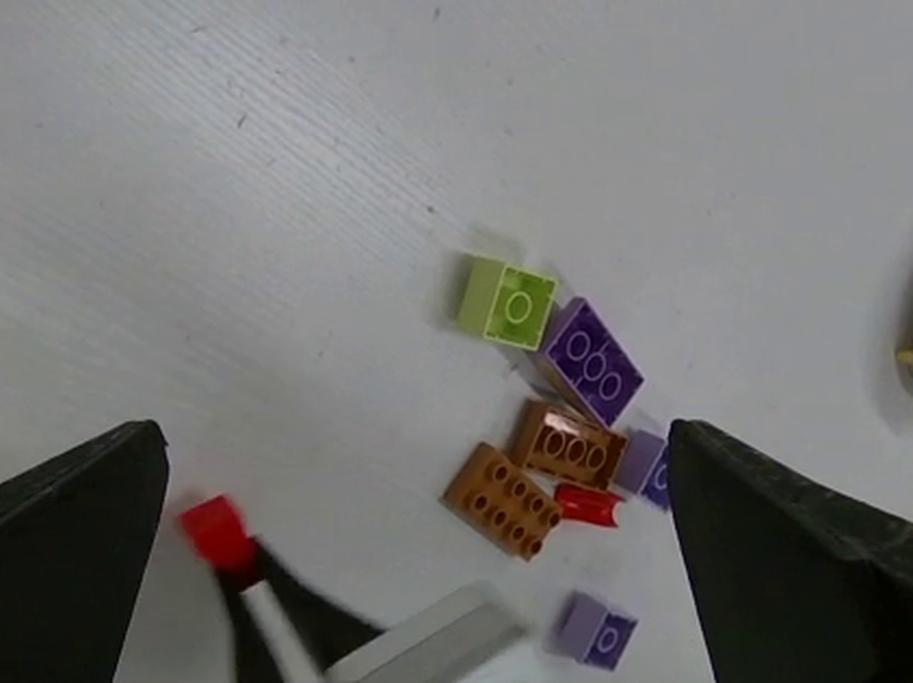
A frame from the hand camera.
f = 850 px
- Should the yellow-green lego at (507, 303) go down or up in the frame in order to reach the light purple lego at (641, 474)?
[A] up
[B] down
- B
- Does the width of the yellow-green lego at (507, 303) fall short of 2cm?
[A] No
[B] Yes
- A
